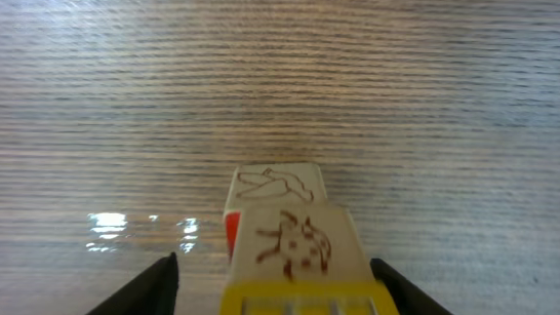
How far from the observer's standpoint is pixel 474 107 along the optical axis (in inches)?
4.40

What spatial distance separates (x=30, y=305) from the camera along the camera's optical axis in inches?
5.79

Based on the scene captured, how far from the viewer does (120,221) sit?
0.13 metres

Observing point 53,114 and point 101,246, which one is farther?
point 101,246

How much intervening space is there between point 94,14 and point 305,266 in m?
0.10

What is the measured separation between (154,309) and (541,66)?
13.3 cm

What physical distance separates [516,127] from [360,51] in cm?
6.1

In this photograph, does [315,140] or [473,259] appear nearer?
[315,140]

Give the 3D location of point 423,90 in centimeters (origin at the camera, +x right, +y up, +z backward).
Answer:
(4.7, 2.2, -10.9)

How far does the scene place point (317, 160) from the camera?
119 millimetres

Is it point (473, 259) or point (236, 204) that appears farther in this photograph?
point (473, 259)

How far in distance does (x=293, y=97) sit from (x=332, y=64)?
0.65 inches

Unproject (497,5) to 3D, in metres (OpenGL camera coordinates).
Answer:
(0.065, 0.045, -0.099)

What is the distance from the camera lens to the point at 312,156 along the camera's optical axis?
0.12m

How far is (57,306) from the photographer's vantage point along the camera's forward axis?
14.7 centimetres

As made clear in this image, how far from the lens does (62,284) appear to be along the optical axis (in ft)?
0.47

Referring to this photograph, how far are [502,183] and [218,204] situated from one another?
0.10 m

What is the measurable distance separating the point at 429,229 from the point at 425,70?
0.06 meters

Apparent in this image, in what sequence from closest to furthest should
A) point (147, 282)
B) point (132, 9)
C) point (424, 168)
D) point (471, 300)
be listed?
1. point (147, 282)
2. point (132, 9)
3. point (424, 168)
4. point (471, 300)

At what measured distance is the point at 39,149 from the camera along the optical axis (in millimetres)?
117

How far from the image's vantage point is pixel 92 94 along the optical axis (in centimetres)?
10.9

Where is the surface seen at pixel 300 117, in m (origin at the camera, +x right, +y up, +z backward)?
(0.007, 0.014, -0.113)

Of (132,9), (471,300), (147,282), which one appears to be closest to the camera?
(147,282)
